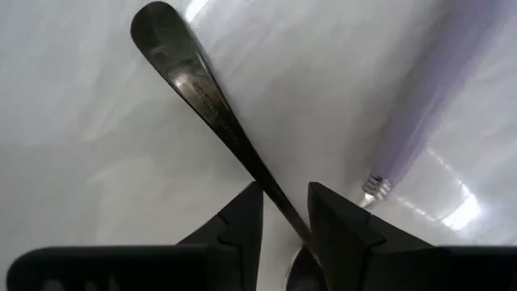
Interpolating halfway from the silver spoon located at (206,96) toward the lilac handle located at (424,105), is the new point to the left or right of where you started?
right
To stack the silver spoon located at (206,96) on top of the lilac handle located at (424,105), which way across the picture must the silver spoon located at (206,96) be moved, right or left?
right
